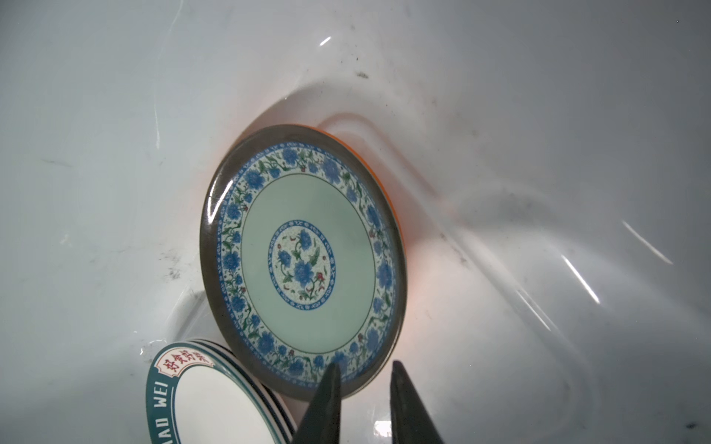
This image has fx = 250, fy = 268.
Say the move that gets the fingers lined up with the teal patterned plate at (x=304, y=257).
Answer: The offset is 3.1 cm to the left and 1.1 cm up.
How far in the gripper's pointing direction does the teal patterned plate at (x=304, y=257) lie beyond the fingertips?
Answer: About 5.8 cm, forward only.
